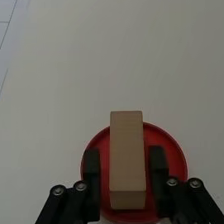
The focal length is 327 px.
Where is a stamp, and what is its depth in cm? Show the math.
Location: (127, 158)
Endpoints: (127, 111), (127, 209)
Span in pixels = 209 - 111 = 98 px
Physical span ≈ 5.0 cm
Depth = focal length * physical span / span in pixels = 327 * 5.0 / 98 = 16.7 cm
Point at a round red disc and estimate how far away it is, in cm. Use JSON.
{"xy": [174, 153], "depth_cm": 19.7}
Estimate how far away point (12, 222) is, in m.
0.191
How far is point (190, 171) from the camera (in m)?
0.208
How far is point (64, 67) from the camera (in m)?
0.262
